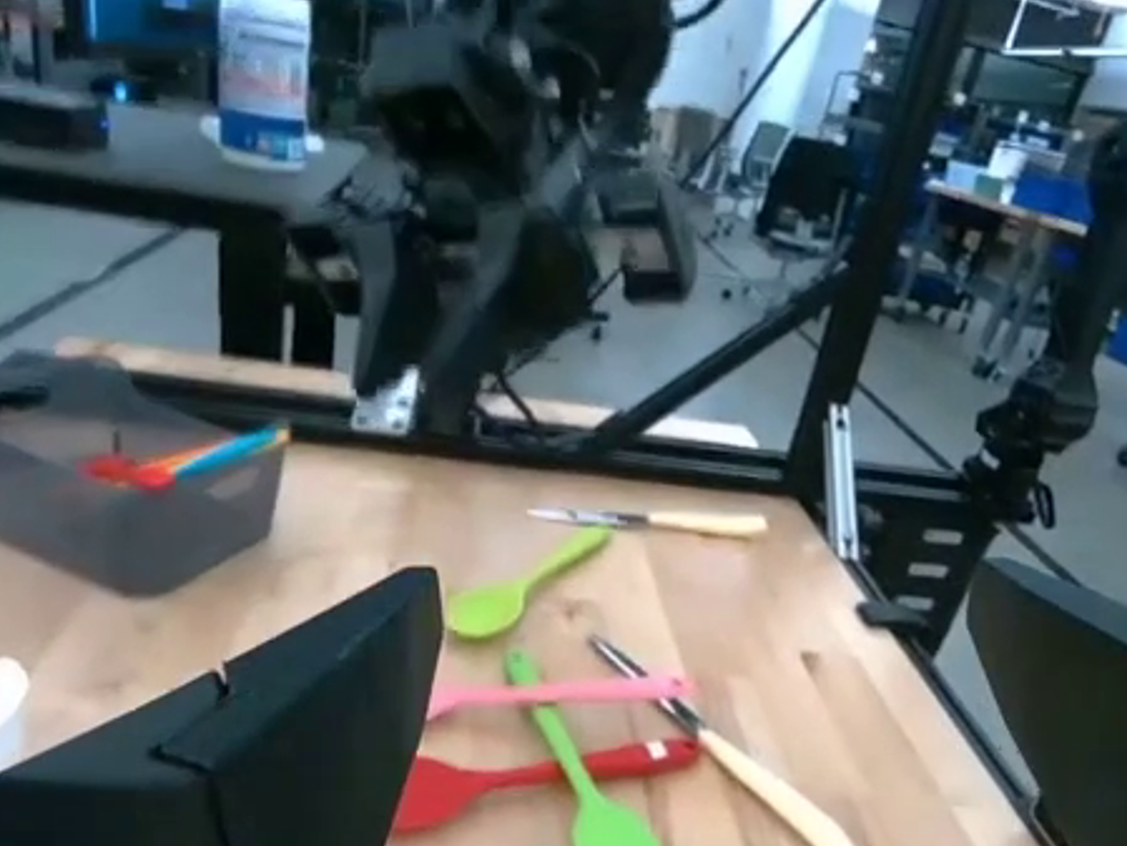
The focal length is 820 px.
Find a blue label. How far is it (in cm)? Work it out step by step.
Position in the image: (264, 134)
Opposite edges: (219, 130), (304, 142)
Size in pixels = sqrt((304 - 219)^2 + (142 - 130)^2) = 86 px
Physical size: about 10.4 cm
Distance = focal length * physical size / size in pixels = 820 * 10.4 / 86 = 99.2 cm
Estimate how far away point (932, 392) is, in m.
3.995
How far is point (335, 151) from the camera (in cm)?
129.2
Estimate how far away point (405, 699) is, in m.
0.093
